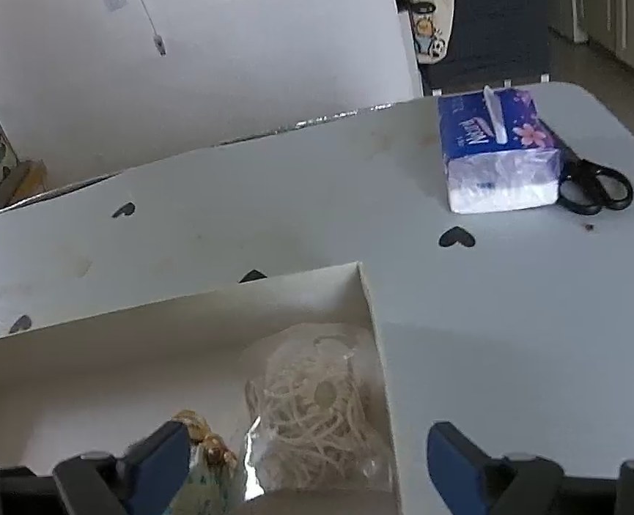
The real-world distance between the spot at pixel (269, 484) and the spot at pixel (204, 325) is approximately 13.9 centimetres.
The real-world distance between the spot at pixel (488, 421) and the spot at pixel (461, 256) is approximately 14.1 centimetres.
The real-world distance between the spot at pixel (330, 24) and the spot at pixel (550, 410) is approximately 121.6 centimetres.
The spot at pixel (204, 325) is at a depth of 35.6 centimetres.
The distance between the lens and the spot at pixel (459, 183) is 40.6 centimetres.
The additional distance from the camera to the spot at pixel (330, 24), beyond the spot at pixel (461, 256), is 89.6 centimetres.
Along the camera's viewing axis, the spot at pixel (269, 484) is 24.4 centimetres out.
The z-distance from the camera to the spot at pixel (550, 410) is 27.4 centimetres.
